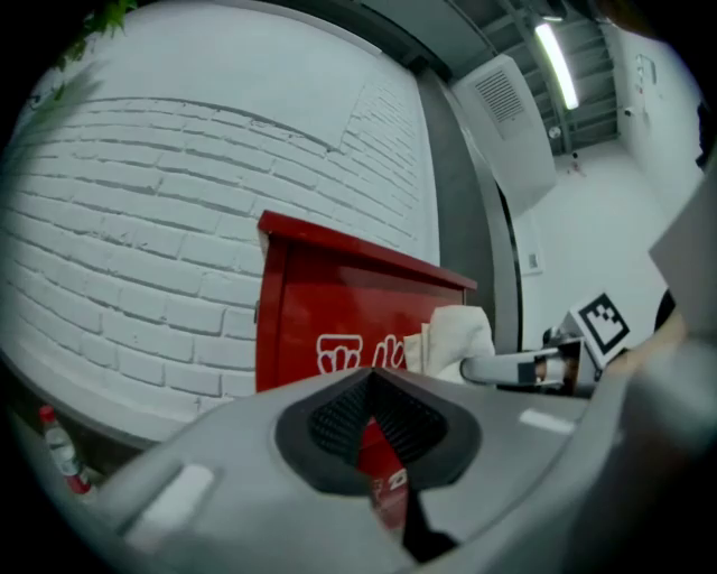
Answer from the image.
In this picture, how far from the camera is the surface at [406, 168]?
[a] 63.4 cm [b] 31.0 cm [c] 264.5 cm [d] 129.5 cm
a
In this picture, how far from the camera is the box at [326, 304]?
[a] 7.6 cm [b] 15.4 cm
b
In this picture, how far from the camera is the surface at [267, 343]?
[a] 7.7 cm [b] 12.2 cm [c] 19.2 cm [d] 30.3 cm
b
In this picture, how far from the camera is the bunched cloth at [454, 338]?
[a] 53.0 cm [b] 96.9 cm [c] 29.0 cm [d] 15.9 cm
d
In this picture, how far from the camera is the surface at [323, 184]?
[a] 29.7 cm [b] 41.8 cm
b
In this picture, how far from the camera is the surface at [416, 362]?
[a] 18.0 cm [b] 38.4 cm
a
